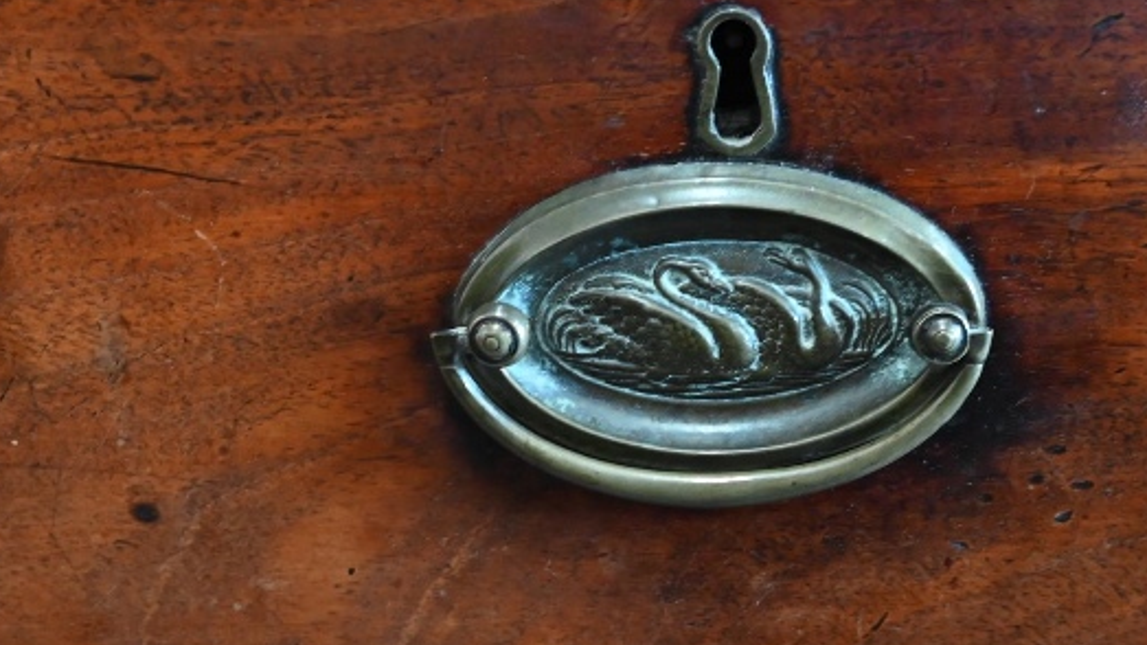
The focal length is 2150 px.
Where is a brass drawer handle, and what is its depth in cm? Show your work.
Pixel: (718, 312)
Endpoints: (433, 343), (981, 290)
Span in the image = √((981 − 433)² + (343 − 290)²) = 551 px
Real span ≈ 8.1 cm
Distance = focal length × real span / span in the image = 2150 × 8.1 / 551 = 31.6 cm
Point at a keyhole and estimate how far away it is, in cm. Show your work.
Pixel: (735, 82)
Endpoints: (731, 5), (740, 154)
Span in the image = √((740 − 731)² + (154 − 5)²) = 149 px
Real span ≈ 2.2 cm
Distance = focal length × real span / span in the image = 2150 × 2.2 / 149 = 31.7 cm
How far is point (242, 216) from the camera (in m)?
0.32
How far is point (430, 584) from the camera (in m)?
0.34
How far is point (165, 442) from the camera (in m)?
0.33
